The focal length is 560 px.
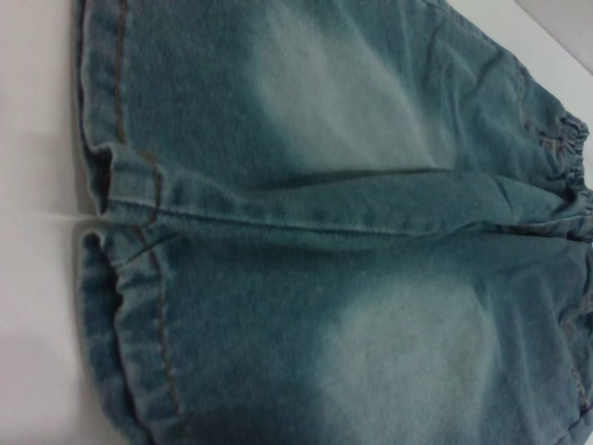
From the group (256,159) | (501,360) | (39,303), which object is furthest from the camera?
(501,360)

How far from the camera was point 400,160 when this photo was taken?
32.3cm

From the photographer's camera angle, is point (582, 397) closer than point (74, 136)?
No

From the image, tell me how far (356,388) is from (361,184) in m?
0.094

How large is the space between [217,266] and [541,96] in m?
0.407

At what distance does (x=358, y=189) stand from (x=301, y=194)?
1.24 inches

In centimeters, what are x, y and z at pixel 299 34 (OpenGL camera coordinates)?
(0.4, 9.5, -28.5)

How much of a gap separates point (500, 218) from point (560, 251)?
0.135 m

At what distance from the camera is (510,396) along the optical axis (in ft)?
1.161

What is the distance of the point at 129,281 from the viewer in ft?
0.600

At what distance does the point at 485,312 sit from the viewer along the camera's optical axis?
35.4 centimetres

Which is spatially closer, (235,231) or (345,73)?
(235,231)

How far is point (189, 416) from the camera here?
0.644 ft

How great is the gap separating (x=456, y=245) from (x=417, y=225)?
8.6cm

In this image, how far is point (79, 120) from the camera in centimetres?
19.2

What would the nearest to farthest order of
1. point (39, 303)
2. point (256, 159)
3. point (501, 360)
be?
point (39, 303) < point (256, 159) < point (501, 360)

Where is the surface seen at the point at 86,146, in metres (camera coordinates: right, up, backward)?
(-0.068, 0.026, -0.189)

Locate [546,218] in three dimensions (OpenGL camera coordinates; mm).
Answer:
(183, 5, -409)

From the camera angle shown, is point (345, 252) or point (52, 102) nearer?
point (52, 102)

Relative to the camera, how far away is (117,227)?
0.603 ft

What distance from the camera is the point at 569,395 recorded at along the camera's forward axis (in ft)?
1.374

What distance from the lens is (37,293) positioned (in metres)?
0.174

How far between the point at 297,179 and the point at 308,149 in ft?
0.064
